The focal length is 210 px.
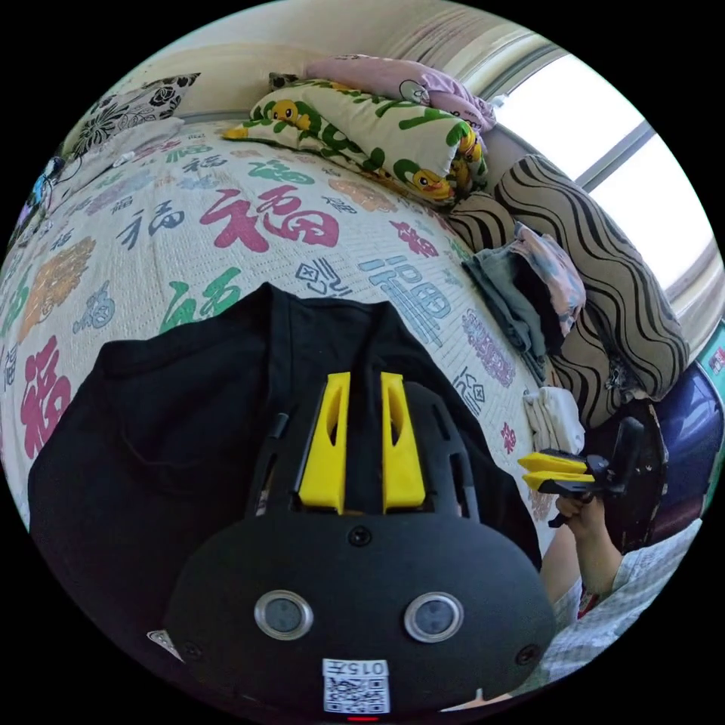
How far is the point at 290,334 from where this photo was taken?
190mm

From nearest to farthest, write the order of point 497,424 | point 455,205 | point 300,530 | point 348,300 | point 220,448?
1. point 300,530
2. point 220,448
3. point 348,300
4. point 497,424
5. point 455,205

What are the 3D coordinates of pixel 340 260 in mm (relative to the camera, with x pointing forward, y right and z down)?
(287, -38, -160)

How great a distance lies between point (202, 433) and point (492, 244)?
3.050 ft

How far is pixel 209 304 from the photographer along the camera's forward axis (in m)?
0.174

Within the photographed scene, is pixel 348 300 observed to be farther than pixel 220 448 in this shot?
Yes

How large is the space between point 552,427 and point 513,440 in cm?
12.2

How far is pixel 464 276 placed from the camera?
50.1 centimetres

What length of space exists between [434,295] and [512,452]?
0.318m

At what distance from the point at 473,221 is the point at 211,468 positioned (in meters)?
0.975

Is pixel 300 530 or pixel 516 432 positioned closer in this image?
pixel 300 530

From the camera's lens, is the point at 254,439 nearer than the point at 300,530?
No

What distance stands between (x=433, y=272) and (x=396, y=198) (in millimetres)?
388

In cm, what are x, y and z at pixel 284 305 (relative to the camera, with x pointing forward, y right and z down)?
(19.1, -7.9, -6.2)

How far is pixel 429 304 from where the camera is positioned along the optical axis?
344mm

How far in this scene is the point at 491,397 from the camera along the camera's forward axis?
0.326 meters

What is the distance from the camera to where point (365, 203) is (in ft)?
1.430

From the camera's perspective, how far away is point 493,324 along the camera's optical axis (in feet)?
1.514

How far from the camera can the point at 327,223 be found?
1.040ft

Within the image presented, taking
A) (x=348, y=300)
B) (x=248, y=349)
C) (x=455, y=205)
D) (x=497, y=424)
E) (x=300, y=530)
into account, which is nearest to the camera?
(x=300, y=530)

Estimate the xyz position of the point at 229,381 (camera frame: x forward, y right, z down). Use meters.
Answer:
(0.153, -0.111, 0.009)

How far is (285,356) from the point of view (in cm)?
18.1
